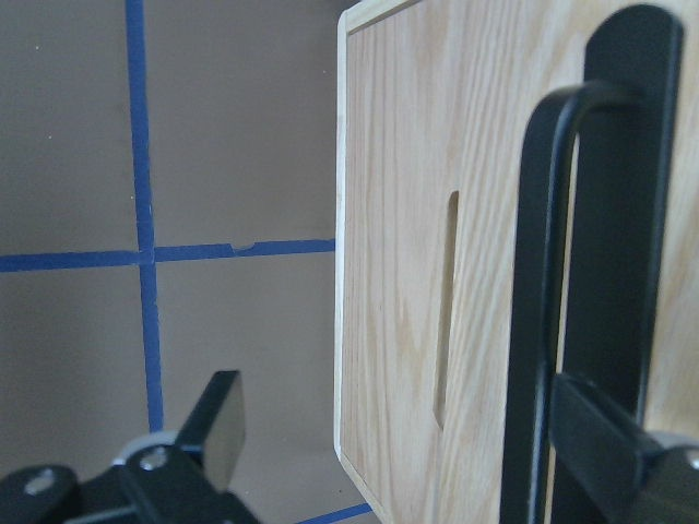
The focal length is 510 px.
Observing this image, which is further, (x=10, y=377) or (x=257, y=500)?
(x=257, y=500)

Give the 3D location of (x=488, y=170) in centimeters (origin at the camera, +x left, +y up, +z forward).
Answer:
(-5.3, 3.6, 20.7)

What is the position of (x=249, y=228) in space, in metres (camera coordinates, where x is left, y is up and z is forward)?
(0.076, 0.022, 0.357)

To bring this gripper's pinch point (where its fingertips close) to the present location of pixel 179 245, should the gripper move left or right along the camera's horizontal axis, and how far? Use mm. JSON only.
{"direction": "left", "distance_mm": 130}

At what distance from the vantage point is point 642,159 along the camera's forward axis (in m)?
0.148

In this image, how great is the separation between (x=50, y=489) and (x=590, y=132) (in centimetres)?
16.5

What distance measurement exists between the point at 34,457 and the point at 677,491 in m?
0.369

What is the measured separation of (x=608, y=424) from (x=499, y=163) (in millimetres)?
115

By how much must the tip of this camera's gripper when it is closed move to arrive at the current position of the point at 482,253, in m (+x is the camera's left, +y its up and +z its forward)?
(-0.040, 0.041, 0.055)

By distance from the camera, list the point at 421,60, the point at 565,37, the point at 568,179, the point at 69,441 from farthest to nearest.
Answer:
the point at 69,441 > the point at 421,60 > the point at 565,37 > the point at 568,179

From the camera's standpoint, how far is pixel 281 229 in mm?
366

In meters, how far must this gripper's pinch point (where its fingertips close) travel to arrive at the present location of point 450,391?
0.093

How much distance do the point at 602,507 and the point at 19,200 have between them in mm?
325

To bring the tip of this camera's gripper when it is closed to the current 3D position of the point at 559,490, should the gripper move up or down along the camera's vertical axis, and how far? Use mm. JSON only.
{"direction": "down", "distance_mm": 35}

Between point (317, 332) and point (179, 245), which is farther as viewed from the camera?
point (317, 332)

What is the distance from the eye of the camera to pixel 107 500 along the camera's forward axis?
0.096 meters

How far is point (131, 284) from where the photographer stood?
0.333m

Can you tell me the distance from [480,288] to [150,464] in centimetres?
15.3

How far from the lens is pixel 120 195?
12.57 inches

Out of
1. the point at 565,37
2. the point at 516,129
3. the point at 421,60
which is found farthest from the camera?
the point at 421,60

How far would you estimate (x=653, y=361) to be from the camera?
0.492ft

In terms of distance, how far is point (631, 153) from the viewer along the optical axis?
0.491 feet

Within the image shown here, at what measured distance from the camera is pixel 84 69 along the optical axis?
0.976 feet

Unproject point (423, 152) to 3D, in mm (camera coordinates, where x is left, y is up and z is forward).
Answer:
(-32, 53, 252)

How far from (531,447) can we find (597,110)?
10.0 centimetres

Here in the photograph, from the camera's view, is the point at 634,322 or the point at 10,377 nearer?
the point at 634,322

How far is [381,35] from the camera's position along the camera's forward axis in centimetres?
29.1
